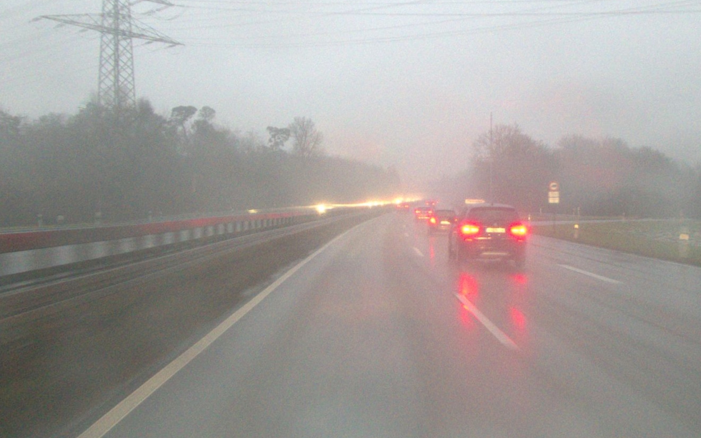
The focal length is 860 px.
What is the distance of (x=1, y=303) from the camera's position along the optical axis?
24.7 feet

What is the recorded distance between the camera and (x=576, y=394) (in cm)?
710

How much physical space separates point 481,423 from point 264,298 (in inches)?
337

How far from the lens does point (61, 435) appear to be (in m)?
5.90

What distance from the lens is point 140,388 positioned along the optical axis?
23.5 feet

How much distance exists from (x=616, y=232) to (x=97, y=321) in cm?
4440

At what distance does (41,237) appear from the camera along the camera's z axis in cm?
873

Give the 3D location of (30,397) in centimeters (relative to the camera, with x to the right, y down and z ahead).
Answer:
(-246, 131, 672)

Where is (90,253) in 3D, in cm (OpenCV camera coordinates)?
(-331, 41, 1104)

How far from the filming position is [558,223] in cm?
5191

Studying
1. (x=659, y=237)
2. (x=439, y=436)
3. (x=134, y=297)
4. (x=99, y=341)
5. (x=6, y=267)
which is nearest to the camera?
(x=439, y=436)

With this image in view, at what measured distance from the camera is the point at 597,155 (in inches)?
2018

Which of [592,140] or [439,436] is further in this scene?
[592,140]

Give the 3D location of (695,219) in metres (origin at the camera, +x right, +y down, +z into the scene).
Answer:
(11.45, 0.00, 28.02)

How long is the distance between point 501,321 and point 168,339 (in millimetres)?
4444

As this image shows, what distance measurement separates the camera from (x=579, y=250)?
51.6m

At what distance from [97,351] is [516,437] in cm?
474

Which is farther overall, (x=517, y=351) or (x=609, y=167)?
(x=609, y=167)

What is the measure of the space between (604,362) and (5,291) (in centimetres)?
600

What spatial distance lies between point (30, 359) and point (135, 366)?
0.96 metres

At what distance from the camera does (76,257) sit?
11.1 metres

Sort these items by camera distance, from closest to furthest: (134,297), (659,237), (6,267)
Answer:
1. (6,267)
2. (134,297)
3. (659,237)

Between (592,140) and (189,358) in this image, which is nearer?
(189,358)
